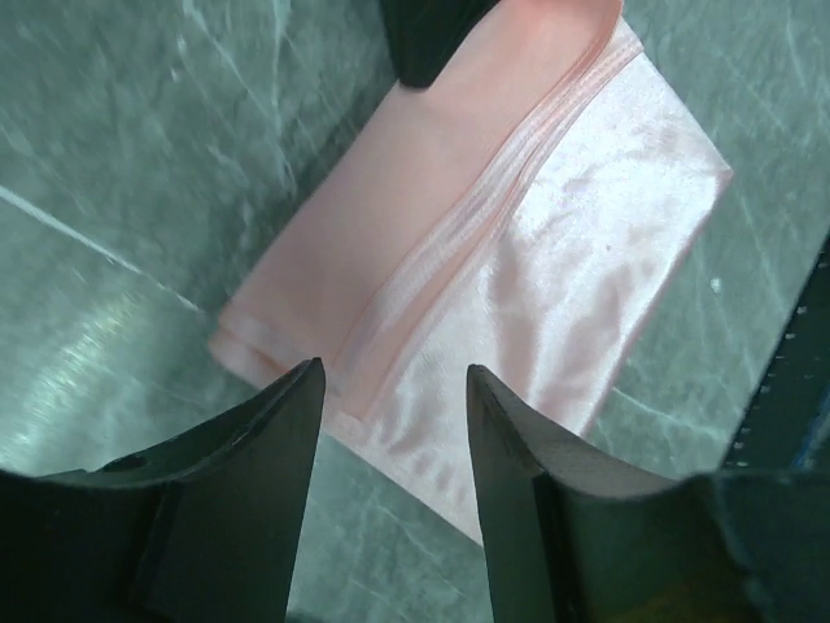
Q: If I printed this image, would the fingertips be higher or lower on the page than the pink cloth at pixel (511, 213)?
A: The fingertips are lower in the image.
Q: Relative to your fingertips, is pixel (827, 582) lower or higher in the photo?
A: In the photo, pixel (827, 582) appears lower than the fingertips.
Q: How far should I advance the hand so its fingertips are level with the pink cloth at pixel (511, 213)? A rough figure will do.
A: The axial distance from the jaws to the pink cloth at pixel (511, 213) is 11 centimetres.
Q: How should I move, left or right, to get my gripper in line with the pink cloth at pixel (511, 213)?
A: The lateral correction needed for the pink cloth at pixel (511, 213) is to the right.
